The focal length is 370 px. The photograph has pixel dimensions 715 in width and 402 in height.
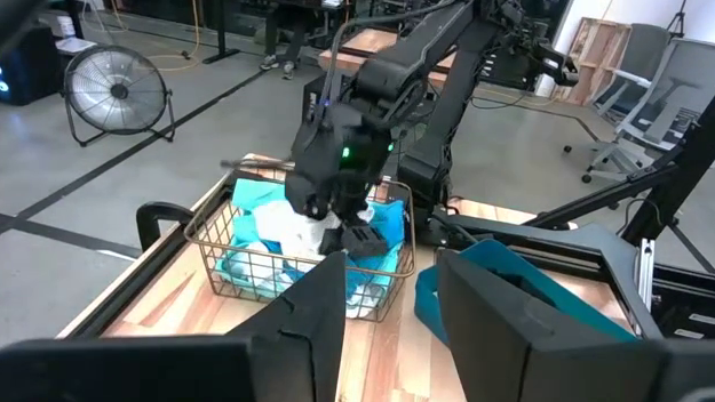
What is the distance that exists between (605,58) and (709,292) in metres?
4.745

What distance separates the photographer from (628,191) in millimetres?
555

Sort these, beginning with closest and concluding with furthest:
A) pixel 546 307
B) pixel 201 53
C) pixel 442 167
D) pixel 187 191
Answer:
1. pixel 546 307
2. pixel 442 167
3. pixel 187 191
4. pixel 201 53

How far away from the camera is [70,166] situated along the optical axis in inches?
84.70

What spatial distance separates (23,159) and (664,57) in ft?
13.331

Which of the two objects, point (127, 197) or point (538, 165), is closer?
point (127, 197)

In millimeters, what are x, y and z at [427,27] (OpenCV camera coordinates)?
(86, -215, 458)

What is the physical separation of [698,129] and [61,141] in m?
3.016

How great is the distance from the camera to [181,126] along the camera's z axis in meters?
2.740

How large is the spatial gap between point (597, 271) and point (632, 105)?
2.811m

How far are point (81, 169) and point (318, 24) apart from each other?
2832 millimetres

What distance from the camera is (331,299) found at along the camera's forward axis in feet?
0.249

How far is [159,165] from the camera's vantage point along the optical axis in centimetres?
227.2

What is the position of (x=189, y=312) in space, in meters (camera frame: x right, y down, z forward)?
(-0.224, 0.149, 0.493)

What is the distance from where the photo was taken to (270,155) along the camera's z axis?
2531 millimetres

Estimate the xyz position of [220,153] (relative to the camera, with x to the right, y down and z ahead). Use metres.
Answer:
(-0.916, -0.317, 2.483)

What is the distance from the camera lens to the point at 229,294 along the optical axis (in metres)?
0.524

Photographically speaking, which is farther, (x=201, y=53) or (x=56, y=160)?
(x=201, y=53)

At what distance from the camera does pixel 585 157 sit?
10.815 feet

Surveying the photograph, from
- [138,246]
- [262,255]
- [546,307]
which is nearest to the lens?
[546,307]

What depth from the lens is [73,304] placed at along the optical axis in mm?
1400

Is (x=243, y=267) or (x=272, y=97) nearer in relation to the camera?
(x=243, y=267)

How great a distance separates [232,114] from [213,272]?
2751 mm
